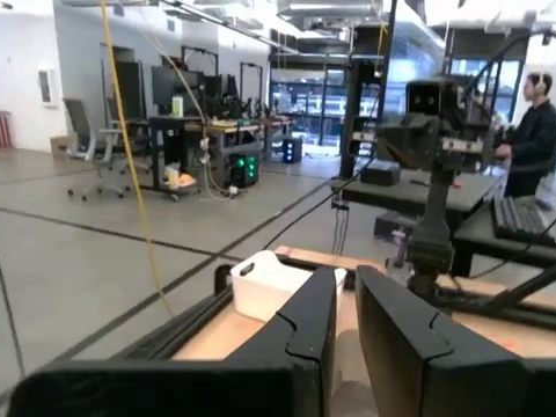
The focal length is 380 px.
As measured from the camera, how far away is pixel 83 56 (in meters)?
5.744

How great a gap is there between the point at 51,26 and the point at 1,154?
2.096 m

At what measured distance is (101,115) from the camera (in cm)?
549.4

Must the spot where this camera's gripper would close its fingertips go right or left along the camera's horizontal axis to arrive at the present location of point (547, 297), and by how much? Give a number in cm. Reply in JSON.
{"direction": "right", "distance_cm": 57.5}

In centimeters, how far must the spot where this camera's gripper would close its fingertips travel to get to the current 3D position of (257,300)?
60.8

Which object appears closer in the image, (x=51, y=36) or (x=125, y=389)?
(x=125, y=389)

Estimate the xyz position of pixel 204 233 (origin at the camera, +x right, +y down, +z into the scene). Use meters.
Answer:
(-0.674, 0.232, 3.544)

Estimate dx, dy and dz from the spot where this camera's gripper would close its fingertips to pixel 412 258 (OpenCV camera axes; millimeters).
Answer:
(265, 86, 658)

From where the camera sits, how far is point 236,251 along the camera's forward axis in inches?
124.76

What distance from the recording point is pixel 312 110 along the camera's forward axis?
5.578 metres

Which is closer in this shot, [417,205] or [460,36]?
[417,205]

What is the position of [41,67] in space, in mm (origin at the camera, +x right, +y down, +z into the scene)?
(-3462, -2065, 5759)

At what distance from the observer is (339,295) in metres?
0.726

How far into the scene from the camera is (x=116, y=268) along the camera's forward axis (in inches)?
110.82

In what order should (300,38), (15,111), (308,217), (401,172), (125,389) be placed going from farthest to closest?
(15,111) > (300,38) > (308,217) > (401,172) > (125,389)

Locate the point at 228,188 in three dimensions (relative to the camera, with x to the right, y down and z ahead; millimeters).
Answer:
(-625, -260, 4928)

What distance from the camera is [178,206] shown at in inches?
169.48

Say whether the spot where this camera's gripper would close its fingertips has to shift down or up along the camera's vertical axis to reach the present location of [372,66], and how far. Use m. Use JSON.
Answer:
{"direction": "up", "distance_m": 0.479}

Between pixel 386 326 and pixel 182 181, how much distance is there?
472.9 centimetres

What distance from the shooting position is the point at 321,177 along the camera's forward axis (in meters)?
5.682

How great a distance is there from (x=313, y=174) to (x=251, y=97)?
1475 millimetres

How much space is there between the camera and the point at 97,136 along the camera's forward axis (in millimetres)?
4146

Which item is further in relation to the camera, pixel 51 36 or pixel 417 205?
pixel 51 36

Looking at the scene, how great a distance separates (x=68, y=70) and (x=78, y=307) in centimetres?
469.6

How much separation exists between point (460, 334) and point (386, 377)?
0.021 metres

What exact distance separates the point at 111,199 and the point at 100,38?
2.862 meters

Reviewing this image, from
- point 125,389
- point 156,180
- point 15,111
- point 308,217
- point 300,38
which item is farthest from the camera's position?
point 15,111
